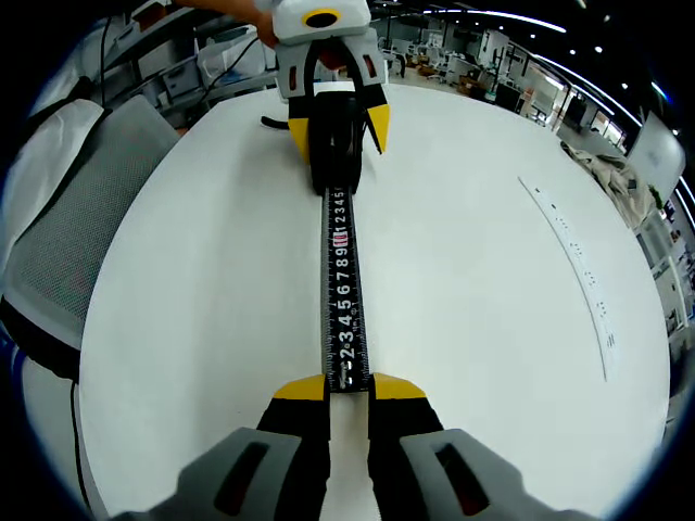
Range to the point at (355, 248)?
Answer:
0.16 m
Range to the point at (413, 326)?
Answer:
0.14 m
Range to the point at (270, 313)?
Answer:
0.14 m
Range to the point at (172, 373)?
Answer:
0.11 m
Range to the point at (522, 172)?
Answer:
0.26 m
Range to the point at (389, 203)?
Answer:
0.20 m
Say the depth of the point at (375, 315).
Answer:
0.15 m
